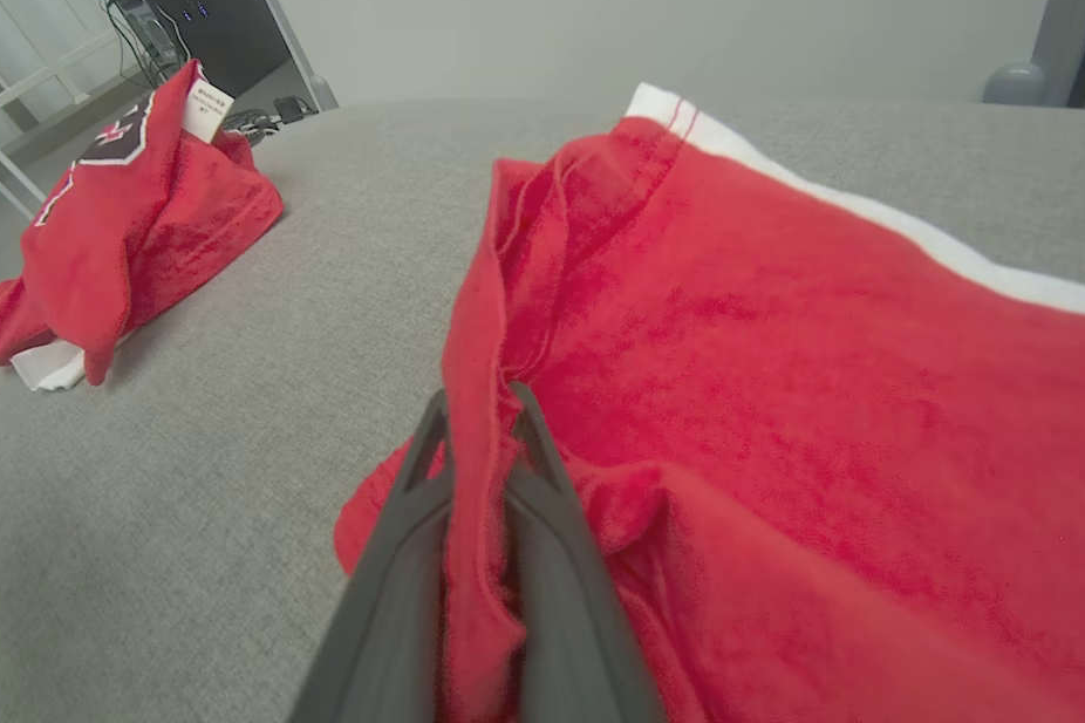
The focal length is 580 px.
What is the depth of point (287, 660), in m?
0.161
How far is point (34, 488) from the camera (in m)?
0.261
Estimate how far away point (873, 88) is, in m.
0.533
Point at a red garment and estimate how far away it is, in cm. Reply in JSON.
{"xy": [165, 203], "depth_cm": 33.3}
